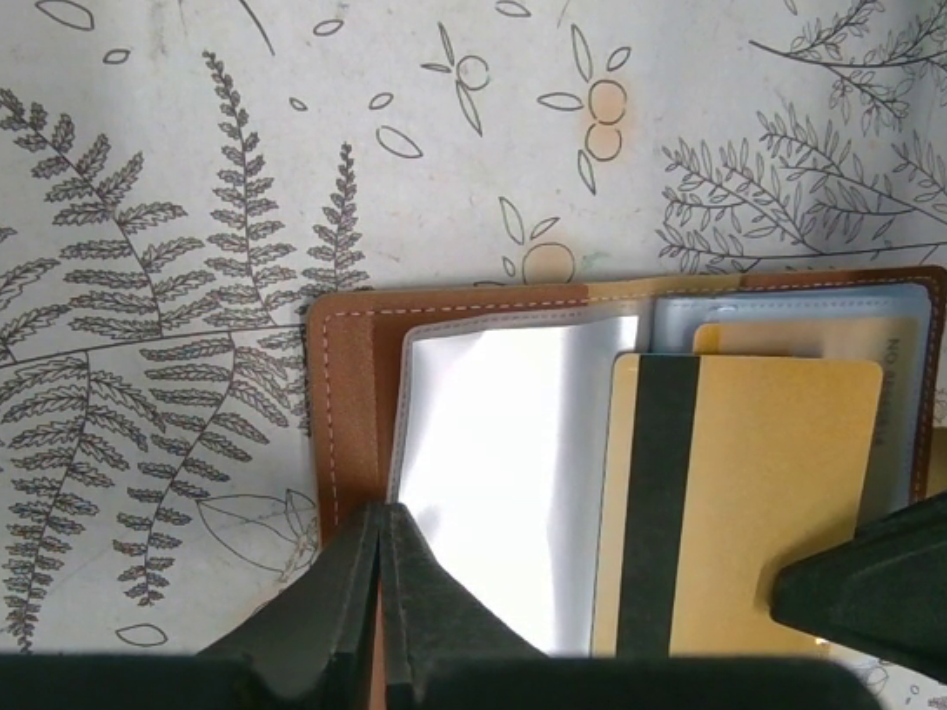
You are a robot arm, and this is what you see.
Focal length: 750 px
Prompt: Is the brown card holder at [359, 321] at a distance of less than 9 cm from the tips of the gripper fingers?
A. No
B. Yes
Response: B.

